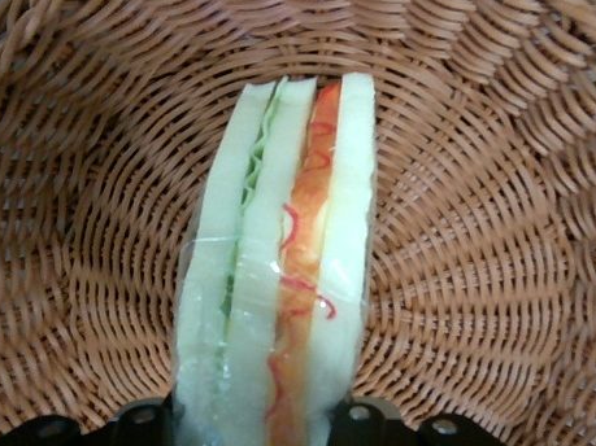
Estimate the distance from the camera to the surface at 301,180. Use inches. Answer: 5.8
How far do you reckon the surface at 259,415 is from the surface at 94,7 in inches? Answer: 5.3
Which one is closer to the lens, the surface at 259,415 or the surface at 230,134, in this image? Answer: surface at 259,415
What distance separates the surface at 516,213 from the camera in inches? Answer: 7.7
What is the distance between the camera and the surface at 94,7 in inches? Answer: 6.4
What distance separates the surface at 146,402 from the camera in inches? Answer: 5.2
